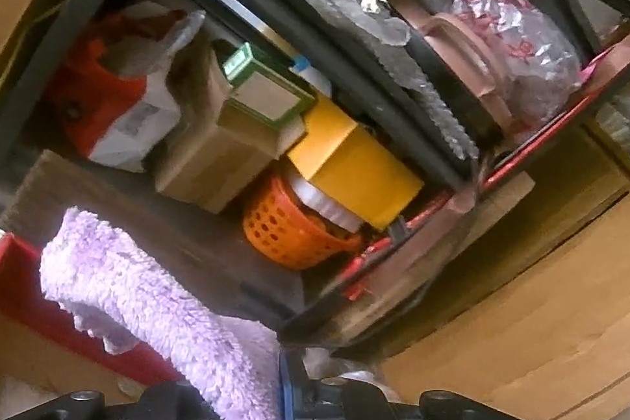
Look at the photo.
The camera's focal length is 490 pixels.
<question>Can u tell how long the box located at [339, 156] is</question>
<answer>Roughly 202 millimetres.</answer>
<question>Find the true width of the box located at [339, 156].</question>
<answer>Roughly 110 millimetres.</answer>
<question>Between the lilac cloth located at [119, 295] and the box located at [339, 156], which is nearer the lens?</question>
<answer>The lilac cloth.</answer>
